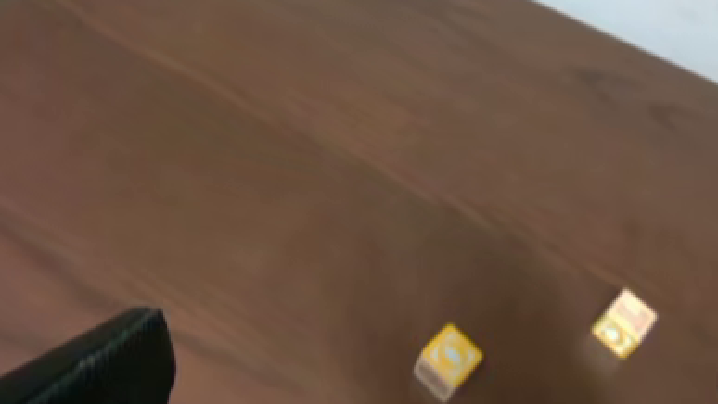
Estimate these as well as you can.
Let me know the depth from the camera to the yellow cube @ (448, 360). 14.7 inches
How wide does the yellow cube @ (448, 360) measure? 1.5 inches
